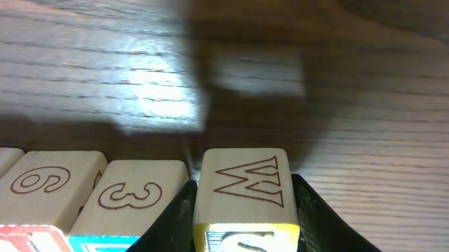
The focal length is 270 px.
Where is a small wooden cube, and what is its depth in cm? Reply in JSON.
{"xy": [245, 213], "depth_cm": 7.5}
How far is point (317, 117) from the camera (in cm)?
8.8
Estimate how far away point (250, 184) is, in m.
0.083
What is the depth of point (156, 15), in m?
0.072
